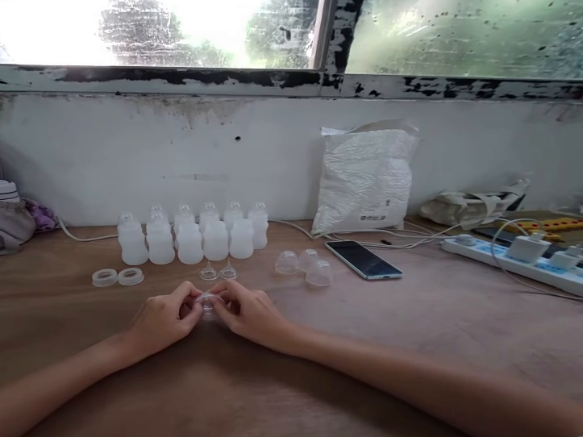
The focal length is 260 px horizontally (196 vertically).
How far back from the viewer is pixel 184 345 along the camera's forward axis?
0.294 meters

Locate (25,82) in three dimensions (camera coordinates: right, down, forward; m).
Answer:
(-0.567, -0.399, 0.421)

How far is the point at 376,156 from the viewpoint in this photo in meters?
0.645

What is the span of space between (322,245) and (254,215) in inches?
7.56

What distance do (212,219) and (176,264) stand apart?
0.141 meters

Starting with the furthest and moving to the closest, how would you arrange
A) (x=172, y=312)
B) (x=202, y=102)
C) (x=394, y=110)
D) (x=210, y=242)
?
(x=394, y=110) → (x=202, y=102) → (x=210, y=242) → (x=172, y=312)

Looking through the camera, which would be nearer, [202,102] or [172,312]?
[172,312]

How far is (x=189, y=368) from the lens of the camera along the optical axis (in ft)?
0.876

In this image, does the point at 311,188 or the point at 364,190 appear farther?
the point at 311,188

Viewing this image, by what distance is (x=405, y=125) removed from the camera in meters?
0.741

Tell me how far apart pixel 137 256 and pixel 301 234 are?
400 mm

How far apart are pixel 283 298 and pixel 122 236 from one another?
32.0cm

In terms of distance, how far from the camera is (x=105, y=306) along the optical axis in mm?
329

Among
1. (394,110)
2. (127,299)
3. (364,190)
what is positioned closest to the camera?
(127,299)

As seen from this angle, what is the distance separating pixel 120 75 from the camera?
49.1 cm

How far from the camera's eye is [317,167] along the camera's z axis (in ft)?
2.387

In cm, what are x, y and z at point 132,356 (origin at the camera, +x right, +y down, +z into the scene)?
(-16.7, 19.9, 24.0)

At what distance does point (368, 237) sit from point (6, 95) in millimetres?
927

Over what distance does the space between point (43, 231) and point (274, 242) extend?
0.588m

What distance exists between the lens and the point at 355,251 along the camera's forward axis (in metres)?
0.623

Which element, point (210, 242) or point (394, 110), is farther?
point (394, 110)

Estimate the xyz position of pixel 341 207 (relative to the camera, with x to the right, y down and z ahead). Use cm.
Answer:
(11.1, -3.5, 67.5)

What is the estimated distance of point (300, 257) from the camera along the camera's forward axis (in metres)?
0.521
